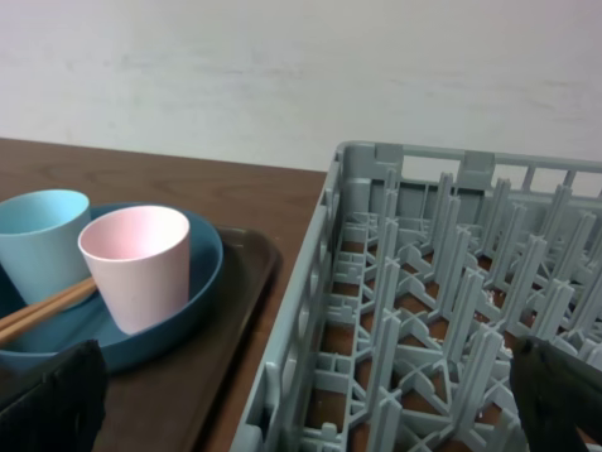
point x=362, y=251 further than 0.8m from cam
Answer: no
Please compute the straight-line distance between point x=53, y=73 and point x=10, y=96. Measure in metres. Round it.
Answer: The direct distance between point x=53, y=73 and point x=10, y=96 works out to 0.11m.
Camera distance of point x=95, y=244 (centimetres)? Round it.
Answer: The camera is separated from point x=95, y=244 by 29cm.
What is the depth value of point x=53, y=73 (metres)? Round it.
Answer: Measured from the camera, point x=53, y=73 is 0.65m away.
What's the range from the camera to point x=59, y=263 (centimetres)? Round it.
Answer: The camera is separated from point x=59, y=263 by 30cm.
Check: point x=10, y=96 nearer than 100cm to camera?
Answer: yes
